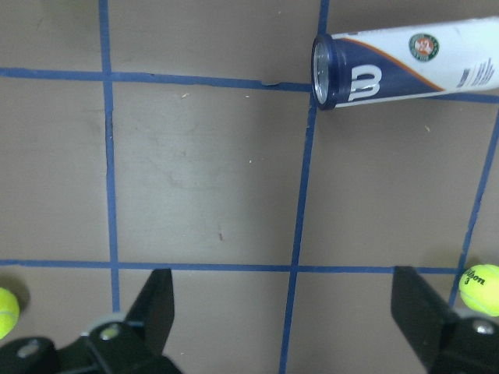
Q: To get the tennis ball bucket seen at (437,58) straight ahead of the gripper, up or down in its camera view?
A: up
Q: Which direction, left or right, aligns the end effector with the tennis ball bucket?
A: right
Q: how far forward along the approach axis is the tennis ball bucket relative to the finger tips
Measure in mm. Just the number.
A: 236
